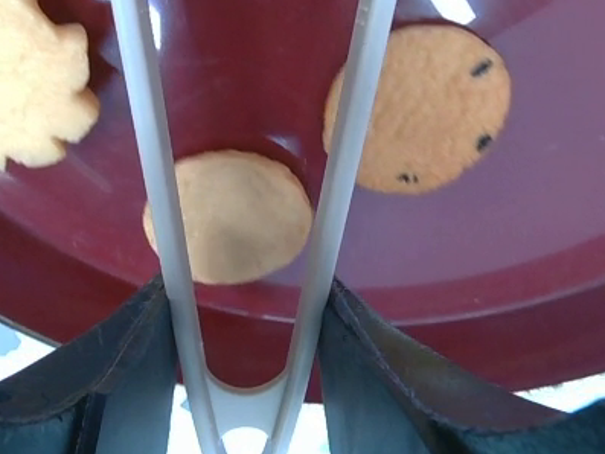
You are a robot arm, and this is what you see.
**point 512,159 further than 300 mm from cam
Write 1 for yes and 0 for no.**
0

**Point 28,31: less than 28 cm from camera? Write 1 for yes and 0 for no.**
1

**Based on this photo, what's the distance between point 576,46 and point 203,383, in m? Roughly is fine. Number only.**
0.11

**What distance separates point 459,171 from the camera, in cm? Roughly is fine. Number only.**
15

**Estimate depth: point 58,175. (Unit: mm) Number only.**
152

